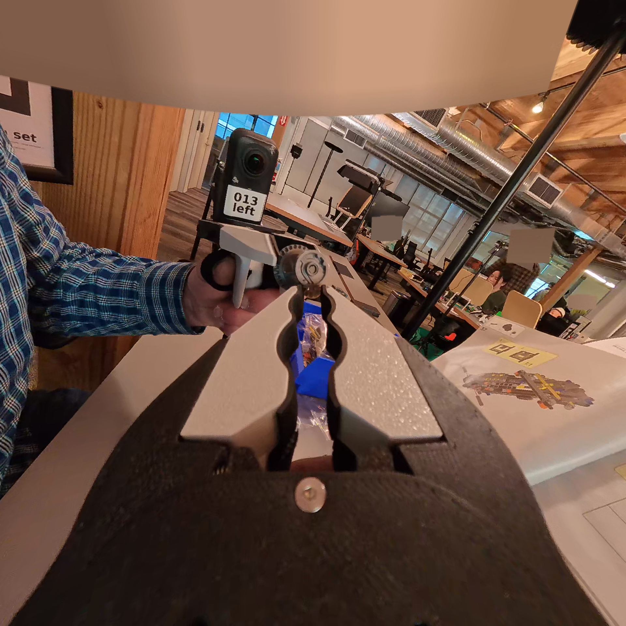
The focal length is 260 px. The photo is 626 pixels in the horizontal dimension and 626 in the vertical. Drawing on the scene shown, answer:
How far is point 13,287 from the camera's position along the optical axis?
0.24 metres

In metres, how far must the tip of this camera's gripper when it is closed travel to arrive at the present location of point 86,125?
0.62

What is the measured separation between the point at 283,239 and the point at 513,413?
0.978 feet

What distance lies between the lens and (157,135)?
1.737 feet

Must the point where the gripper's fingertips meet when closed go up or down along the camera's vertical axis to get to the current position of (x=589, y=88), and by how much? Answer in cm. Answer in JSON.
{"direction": "up", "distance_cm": 67.3}

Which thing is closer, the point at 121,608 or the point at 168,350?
the point at 121,608

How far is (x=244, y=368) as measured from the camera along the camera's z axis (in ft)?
0.27

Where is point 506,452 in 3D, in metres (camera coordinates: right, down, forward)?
(0.045, 0.032, 0.061)

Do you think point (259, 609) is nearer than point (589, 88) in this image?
Yes

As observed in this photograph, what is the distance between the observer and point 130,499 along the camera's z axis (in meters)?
0.05

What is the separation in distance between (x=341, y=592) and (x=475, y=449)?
4.1 cm

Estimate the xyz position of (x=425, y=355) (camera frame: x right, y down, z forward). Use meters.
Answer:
(1.121, 0.422, 2.605)

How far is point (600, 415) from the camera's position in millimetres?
249

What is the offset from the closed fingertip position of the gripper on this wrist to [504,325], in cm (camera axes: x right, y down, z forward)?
(30.6, 3.6, 26.9)

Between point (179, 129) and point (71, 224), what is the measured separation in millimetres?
315

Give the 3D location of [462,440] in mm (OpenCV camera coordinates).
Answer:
(36, 31, 63)

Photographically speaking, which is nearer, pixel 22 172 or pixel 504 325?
pixel 22 172

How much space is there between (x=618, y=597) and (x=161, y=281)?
0.46 m

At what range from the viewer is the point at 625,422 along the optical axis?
9.48 inches

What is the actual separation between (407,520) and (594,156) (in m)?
6.84

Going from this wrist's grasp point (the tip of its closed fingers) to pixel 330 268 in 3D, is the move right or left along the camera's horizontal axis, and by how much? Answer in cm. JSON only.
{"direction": "right", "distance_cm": 9.6}

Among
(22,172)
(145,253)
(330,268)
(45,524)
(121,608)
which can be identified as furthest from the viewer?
(330,268)

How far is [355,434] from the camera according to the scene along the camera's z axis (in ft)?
0.23

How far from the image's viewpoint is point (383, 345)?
92mm

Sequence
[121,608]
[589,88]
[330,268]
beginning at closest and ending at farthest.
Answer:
[121,608] → [589,88] → [330,268]

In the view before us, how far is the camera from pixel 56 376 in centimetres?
72.3

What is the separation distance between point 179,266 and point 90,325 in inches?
5.84
